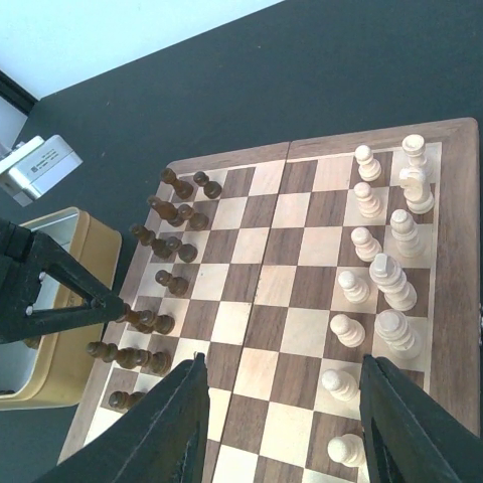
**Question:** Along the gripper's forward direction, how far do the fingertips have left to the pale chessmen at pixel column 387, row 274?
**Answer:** about 9.7 cm

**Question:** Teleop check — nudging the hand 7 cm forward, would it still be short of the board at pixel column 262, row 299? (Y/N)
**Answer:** Y

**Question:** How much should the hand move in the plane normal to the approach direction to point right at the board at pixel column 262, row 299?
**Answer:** left by 1.3 cm, down by 8.6 cm

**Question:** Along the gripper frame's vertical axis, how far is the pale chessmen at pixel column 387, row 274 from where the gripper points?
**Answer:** down by 2.7 cm

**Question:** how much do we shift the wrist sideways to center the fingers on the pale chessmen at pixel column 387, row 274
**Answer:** right by 5.2 cm

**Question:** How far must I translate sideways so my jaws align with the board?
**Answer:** left by 1.3 cm

